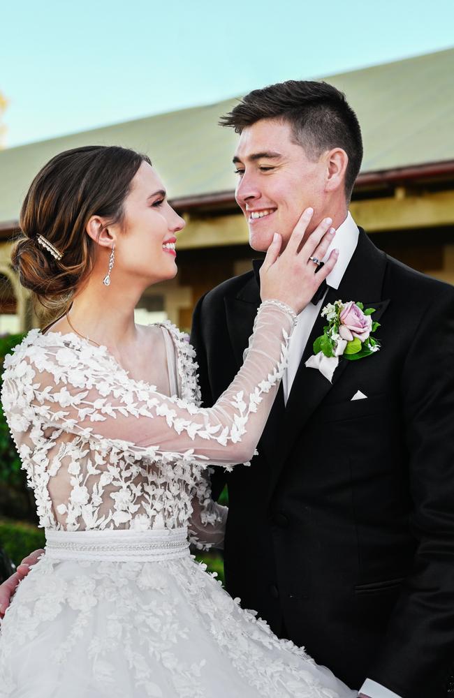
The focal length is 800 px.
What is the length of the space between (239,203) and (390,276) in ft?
2.04

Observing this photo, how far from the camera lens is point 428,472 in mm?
2375

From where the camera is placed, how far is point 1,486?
8.98 m

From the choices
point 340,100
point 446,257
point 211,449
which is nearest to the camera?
point 211,449

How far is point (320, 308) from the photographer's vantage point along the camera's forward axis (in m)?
2.75

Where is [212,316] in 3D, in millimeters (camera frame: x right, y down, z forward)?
(-54, -124, 3043)

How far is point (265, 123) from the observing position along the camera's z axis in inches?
112

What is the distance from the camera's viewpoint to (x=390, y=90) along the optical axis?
11.0m

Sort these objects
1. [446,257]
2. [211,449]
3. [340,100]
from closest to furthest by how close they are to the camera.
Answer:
1. [211,449]
2. [340,100]
3. [446,257]

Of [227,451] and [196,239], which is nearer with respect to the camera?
[227,451]

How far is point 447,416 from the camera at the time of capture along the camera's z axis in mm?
2387

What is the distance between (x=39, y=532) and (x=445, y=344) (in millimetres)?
6236

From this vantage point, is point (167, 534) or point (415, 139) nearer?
point (167, 534)

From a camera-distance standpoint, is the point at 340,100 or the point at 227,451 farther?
the point at 340,100

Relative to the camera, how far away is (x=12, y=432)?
8.53ft

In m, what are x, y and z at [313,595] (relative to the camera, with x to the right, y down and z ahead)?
(0.27, 0.78, 2.53)

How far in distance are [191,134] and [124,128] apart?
1883 millimetres

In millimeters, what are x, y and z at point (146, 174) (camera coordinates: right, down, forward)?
(-274, -593, 2721)

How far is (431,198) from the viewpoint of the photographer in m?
8.27

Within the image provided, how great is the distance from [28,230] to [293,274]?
36.8 inches

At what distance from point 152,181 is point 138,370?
0.65 meters

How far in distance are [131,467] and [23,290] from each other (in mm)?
810

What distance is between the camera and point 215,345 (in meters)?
2.96
